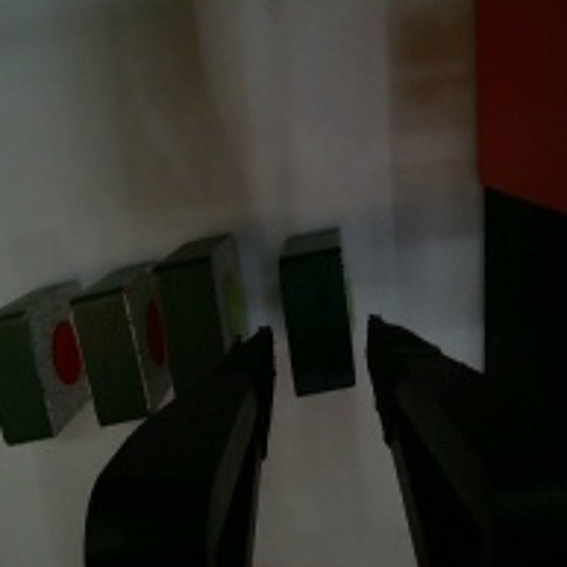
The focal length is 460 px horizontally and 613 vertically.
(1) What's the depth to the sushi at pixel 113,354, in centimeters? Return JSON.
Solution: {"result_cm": 16.1}
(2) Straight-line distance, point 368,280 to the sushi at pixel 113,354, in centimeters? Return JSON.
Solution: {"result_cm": 9.7}
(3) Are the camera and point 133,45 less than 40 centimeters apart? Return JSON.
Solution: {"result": true}
